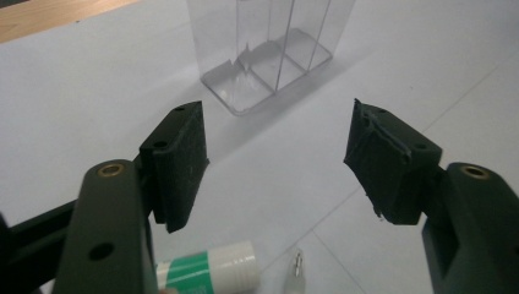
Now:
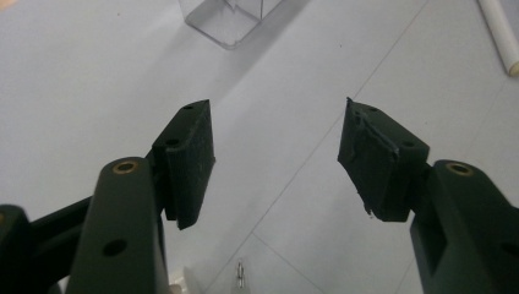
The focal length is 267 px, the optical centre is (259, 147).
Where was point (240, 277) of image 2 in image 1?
[298, 266]
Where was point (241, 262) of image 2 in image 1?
[300, 253]
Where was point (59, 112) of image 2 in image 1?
[157, 86]
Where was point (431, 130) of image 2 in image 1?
hidden
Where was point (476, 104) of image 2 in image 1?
out of view
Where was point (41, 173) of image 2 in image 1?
[132, 130]
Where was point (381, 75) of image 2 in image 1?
[447, 119]
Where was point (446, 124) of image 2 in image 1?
[511, 176]
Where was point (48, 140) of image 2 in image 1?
[143, 105]
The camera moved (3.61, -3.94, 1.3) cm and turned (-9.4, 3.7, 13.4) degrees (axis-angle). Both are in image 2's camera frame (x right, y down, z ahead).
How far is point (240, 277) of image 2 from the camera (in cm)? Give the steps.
In image 1: (298, 266)
Lens distortion: small
Corrected for the turn = (298, 266) rotated by (9.4, -3.7, -13.4) degrees = (299, 207)
Shift in y = 207 - 277 = -70 px
Pixels from centre = 207 - 147 = 60 px
Depth = (focal length * move down - pixels from centre * move ahead) / shift = (267 * (-3.94) - 60 * 1.3) / (-70) = (-1051.98 - 78) / (-70) = -1129.98 / (-70) = 16.1 cm
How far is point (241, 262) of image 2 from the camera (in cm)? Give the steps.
In image 1: (300, 253)
Lens distortion: small
Corrected for the turn = (300, 253) rotated by (9.4, -3.7, -13.4) degrees = (298, 195)
Shift in y = 195 - 262 = -67 px
Pixels from centre = 195 - 147 = 48 px
Depth = (focal length * move down - pixels from centre * move ahead) / shift = (267 * (-3.94) - 48 * 1.3) / (-67) = (-1051.98 - 62.4) / (-67) = -1114.38 / (-67) = 16.6 cm
